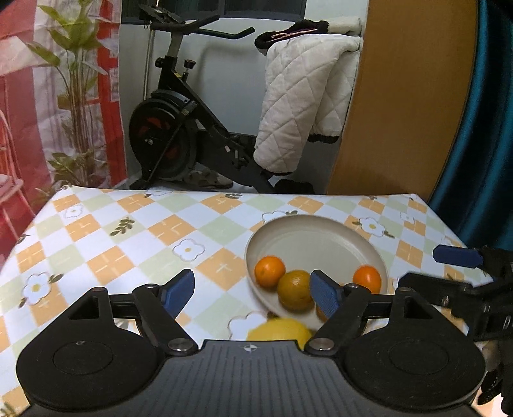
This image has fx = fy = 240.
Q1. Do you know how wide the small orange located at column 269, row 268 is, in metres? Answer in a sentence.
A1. I'd put it at 0.032 m.

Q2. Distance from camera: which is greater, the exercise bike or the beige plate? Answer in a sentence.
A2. The farther one is the exercise bike.

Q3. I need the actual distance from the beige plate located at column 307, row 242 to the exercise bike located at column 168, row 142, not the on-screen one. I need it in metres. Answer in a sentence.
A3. My estimate is 1.000 m.

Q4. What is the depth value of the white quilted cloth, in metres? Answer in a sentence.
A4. The white quilted cloth sits about 0.606 m away.

